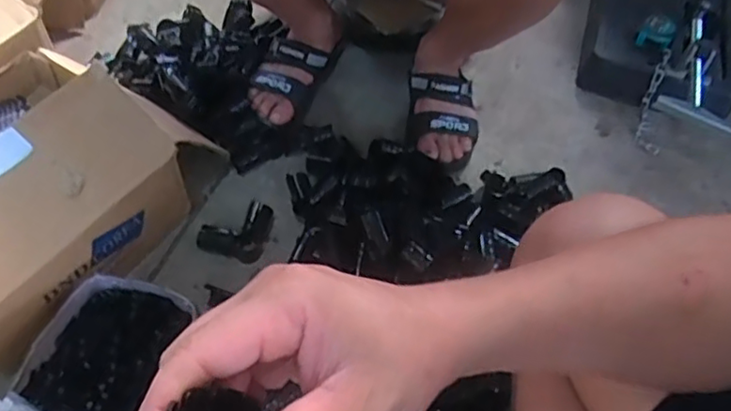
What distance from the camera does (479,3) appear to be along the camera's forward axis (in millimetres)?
827

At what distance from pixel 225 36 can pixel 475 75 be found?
423 mm

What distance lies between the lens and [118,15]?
3.926ft

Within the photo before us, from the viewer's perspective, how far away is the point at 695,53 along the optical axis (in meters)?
1.024

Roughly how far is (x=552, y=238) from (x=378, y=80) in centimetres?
67.3

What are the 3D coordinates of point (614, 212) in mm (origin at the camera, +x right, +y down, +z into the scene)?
(182, 5, 473)

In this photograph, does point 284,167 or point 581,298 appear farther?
point 284,167

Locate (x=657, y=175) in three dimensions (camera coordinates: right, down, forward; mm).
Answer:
(459, -48, 1021)

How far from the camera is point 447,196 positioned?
88.4 cm

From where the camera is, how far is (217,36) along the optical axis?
107.2 cm

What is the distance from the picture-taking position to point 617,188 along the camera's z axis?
1026 mm

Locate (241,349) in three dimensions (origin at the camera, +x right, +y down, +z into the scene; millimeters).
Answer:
(-48, 56, 250)

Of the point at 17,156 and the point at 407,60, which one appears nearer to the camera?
the point at 17,156

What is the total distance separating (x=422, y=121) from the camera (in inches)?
38.00

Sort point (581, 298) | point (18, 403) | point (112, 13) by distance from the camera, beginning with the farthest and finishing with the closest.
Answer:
point (112, 13), point (18, 403), point (581, 298)

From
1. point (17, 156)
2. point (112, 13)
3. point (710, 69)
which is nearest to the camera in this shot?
point (17, 156)

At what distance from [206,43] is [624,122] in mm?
701

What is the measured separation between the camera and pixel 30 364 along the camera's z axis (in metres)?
0.705

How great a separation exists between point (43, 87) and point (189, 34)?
0.245 meters

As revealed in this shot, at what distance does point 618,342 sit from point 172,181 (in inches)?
25.55

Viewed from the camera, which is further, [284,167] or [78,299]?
[284,167]

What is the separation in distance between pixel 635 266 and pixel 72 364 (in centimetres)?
61.5

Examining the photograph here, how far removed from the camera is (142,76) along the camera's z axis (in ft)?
3.233
